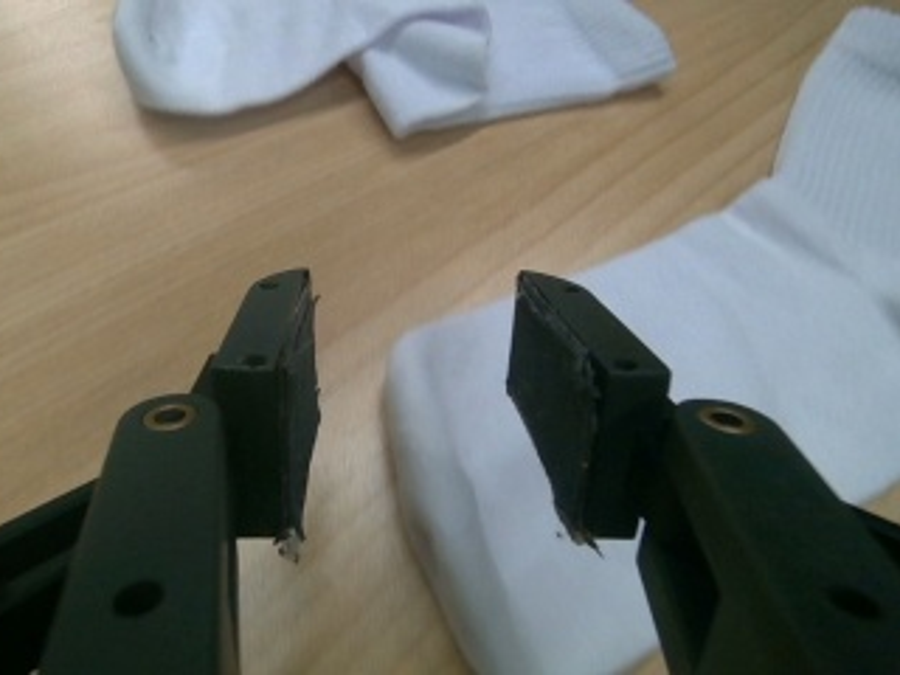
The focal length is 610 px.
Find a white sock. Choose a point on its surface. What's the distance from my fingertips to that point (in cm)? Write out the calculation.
Where the fingertips would meet: at (428, 348), depth ≈ 11.2 cm
White sock: at (462, 63), depth ≈ 18.9 cm
Forward = object depth - fingertip depth = 18.9 - 11.2 = 7.7 cm
Right of the fingertips ≈ 1.8 cm
Down from the fingertips ≈ -8.7 cm
Total distance = sqrt(forward^2 + right^2 + down^2) = sqrt(7.7^2 + 1.8^2 + (-8.7)^2) = 11.8 cm
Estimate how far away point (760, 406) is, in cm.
15.0
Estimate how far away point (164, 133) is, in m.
0.19
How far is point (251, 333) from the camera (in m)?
0.09
